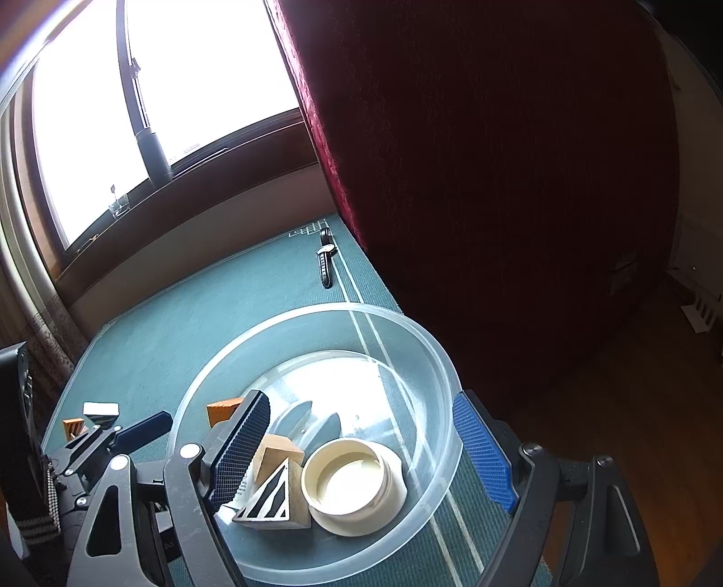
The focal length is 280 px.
### Please report the distance between the lens and the striped wooden triangle located at (272, 497).
1: 2.5 in
2: 3.6 in
3: 1.8 in
4: 5.1 in
4

### how far is the wristwatch located at (326, 261) from the plain wooden block located at (276, 454) in real life
1: 11.2 in
2: 15.7 in
1

### So how far is the striped wooden triangle located at (272, 497) from point (495, 456)?
1: 9.9 in
2: 4.9 in
3: 2.5 in
4: 1.2 in
2

### From where the camera stands, is the cream cup located at (352, 482) or point (509, 356) closer?
1: the cream cup located at (352, 482)
2: point (509, 356)
1

### For this image, is the plain wooden block located at (276, 454) less than 4.4 in away from the camera?
1: Yes
2: No
2

### Which is further off, point (551, 287) or the wristwatch located at (326, 261)?
1: the wristwatch located at (326, 261)
2: point (551, 287)
2

### Could you estimate how far point (471, 248) is from the camera?
1: 36.0 in
2: 18.4 in
2

